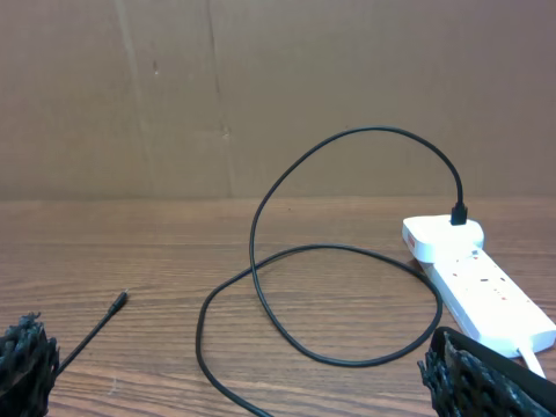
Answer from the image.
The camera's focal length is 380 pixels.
the spot at (161, 210) rearward offset from the spot at (270, 393) ... 33.7 centimeters
viewer distance to the spot at (55, 299) ... 42.5 centimeters
the spot at (339, 294) distance to camera ... 40.4 centimeters
depth reading for the spot at (336, 286) ... 41.7 centimeters
